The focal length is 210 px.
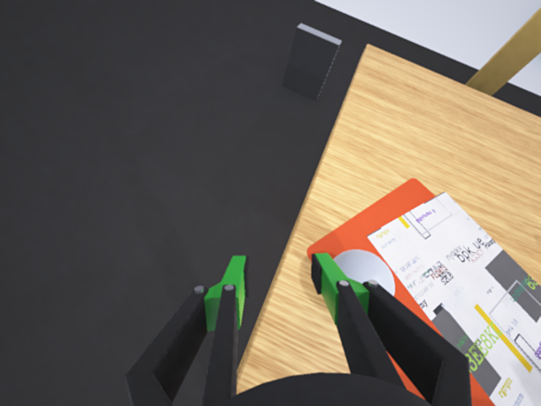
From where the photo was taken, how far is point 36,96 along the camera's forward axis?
1.320 metres

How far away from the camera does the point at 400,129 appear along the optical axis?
0.467 m

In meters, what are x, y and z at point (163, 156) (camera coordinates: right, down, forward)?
(-0.638, -0.280, 1.281)

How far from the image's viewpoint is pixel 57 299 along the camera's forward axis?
2.716 feet

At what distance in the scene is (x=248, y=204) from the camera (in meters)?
1.227

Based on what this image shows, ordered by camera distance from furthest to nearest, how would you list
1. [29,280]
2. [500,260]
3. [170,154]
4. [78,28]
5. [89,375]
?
[78,28] → [170,154] → [29,280] → [89,375] → [500,260]

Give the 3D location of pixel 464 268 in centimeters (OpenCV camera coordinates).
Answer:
(27.8, 9.4, 30.7)

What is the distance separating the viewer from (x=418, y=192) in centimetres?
37.3

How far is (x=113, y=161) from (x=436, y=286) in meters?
1.462

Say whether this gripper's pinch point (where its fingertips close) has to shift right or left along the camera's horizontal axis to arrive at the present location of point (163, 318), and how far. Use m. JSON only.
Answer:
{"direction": "left", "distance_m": 0.439}

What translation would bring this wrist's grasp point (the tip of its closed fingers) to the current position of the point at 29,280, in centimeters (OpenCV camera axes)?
(-95.3, 25.8, 68.8)

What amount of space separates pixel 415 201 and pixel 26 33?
2727 mm

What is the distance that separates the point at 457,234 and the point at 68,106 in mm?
1948

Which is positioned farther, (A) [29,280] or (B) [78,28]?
(B) [78,28]

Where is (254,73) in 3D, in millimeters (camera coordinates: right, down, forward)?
(-144, -1193, 1972)

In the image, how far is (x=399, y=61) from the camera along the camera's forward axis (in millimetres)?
678

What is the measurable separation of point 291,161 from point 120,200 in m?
1.021

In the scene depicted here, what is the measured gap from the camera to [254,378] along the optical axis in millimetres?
195

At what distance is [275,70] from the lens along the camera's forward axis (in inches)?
81.68

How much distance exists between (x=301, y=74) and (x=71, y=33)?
1878mm

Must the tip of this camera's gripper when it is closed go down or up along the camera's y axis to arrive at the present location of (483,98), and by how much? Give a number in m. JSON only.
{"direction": "up", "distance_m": 0.367}

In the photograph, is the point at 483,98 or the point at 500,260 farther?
the point at 483,98

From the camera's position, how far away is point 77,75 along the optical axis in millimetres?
1484

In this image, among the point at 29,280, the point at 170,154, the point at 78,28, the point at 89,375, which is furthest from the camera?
the point at 78,28

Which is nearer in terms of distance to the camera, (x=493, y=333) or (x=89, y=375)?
(x=493, y=333)

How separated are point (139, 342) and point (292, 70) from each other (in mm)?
2052

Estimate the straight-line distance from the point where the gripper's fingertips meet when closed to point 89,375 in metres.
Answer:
1.021
